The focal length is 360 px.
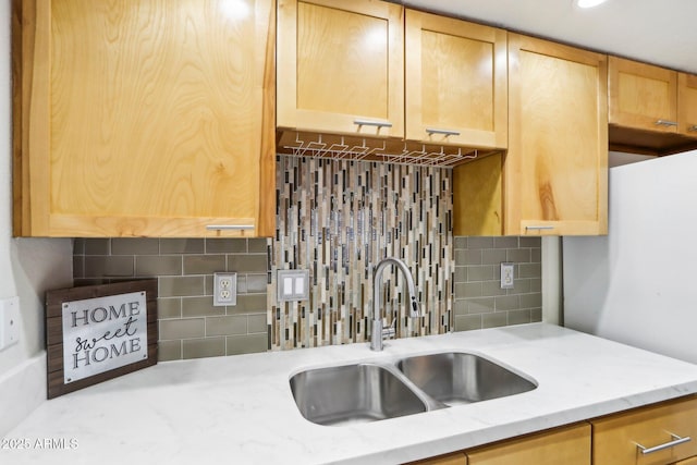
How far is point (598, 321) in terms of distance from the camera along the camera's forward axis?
5.22ft

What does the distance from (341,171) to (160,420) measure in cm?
100

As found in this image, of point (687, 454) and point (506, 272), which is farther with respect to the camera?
point (506, 272)

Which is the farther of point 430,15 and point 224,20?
point 430,15

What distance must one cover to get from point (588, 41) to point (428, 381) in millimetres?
1469

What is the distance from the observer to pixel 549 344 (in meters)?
1.44

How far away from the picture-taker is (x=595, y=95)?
1.43 m

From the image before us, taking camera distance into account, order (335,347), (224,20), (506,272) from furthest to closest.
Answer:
(506,272) > (335,347) > (224,20)

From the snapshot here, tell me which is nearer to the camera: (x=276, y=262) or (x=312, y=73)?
(x=312, y=73)

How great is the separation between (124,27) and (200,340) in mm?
973

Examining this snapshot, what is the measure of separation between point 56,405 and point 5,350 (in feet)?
0.68

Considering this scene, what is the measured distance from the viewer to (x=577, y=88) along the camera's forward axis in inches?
54.9

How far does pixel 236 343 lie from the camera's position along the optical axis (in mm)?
1320

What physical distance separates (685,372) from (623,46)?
4.03ft

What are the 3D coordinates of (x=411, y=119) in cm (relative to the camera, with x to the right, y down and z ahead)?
(20, -36, 116)

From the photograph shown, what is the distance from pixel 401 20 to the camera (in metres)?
1.15

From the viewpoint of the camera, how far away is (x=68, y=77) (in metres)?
0.86

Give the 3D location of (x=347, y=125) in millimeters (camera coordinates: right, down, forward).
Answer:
(-2, -322, 1085)

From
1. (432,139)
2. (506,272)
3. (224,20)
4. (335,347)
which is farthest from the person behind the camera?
(506,272)

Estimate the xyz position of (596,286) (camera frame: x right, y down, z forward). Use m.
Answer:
(1.10, 0.24, 1.59)

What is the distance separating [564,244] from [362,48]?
1357 mm

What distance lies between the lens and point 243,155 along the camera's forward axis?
99 cm

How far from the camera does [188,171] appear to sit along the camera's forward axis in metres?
0.95
